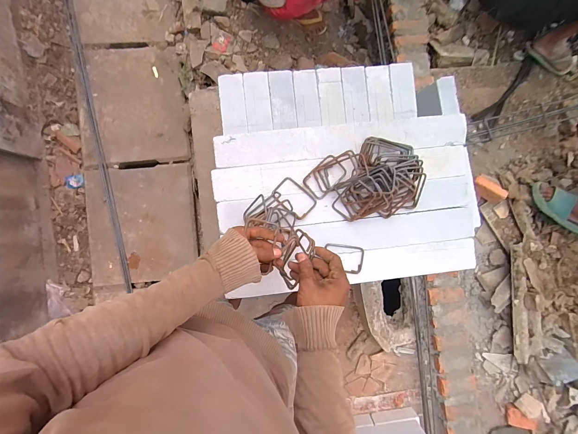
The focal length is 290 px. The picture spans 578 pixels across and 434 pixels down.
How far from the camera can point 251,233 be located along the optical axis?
0.48 metres

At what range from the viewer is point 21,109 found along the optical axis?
1310mm

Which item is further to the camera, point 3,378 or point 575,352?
point 575,352

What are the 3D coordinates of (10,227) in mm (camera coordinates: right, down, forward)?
(-1204, 45, 1245)

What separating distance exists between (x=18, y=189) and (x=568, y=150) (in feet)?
8.10

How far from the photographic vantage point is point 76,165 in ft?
4.60

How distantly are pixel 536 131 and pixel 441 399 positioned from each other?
1.27 metres

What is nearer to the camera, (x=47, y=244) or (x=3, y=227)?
(x=3, y=227)

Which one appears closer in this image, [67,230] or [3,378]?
[3,378]

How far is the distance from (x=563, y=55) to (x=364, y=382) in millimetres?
1694

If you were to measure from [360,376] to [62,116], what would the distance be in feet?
6.17

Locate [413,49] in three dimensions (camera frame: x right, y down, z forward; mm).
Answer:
(545, -732, 1264)

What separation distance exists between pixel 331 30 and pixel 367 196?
3.723 feet

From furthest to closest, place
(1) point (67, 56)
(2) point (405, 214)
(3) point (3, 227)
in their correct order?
(1) point (67, 56), (3) point (3, 227), (2) point (405, 214)

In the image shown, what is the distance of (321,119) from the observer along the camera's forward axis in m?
0.85

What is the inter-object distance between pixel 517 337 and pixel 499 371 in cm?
20.7

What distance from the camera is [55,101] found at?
1.40 m

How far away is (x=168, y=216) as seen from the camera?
1.43 m

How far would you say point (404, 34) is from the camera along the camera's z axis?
4.100 ft

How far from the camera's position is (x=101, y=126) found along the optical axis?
1387 millimetres

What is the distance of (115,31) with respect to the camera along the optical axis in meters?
1.38

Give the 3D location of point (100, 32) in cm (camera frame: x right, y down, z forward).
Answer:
(-90.1, -87.9, 137.5)

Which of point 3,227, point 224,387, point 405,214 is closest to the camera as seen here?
point 224,387
